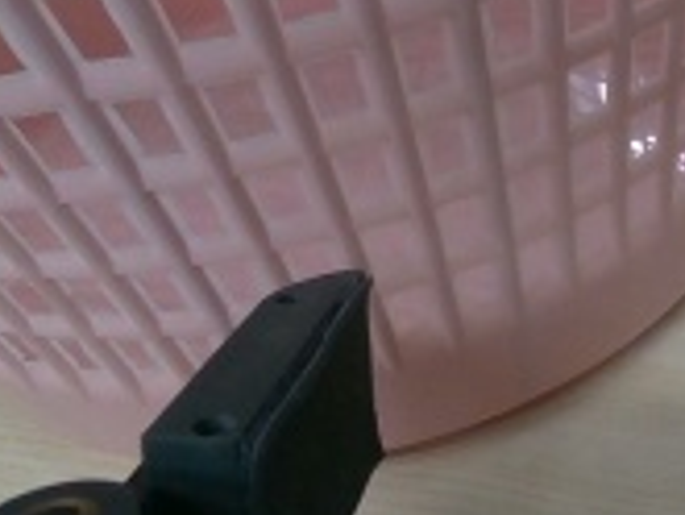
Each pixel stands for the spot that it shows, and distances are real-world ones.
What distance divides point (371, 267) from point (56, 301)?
1.79 inches

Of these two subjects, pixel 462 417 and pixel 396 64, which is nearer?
pixel 396 64

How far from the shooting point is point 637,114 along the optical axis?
0.413 ft

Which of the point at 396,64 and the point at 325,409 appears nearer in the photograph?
the point at 325,409

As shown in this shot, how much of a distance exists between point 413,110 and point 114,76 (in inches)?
1.37

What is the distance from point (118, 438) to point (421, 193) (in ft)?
0.264

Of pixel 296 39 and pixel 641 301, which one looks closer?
pixel 296 39

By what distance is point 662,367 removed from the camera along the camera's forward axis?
0.518 ft

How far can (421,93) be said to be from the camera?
11.4 cm

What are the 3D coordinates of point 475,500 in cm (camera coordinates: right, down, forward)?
(2.2, 4.1, 15.0)

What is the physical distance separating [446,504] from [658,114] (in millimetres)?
73

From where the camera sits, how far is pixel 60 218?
12.8 centimetres

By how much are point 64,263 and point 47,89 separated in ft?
0.101

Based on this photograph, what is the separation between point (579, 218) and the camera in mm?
133

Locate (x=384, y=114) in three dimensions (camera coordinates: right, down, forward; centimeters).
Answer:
(0.6, -1.8, 11.6)

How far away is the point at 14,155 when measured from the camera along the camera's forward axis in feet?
0.400

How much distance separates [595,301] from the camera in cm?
14.8

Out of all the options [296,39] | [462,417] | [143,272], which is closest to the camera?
[296,39]

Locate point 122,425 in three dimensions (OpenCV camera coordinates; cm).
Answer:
(-3.6, 2.9, 16.5)

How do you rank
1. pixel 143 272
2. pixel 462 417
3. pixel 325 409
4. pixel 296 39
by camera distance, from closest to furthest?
pixel 325 409, pixel 296 39, pixel 143 272, pixel 462 417

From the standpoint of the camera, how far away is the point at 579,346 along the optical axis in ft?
0.505

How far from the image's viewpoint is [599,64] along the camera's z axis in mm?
119
